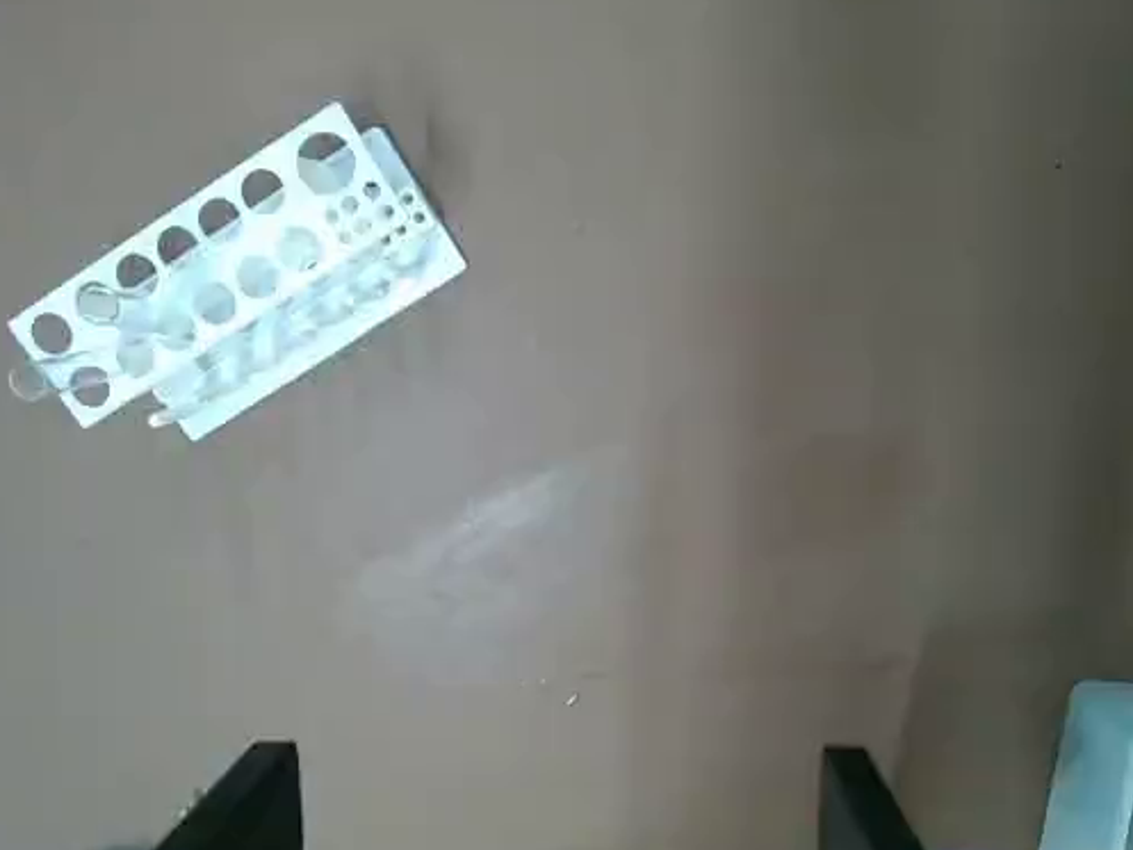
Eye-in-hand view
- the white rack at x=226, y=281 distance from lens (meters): 0.47
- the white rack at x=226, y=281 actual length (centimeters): 24
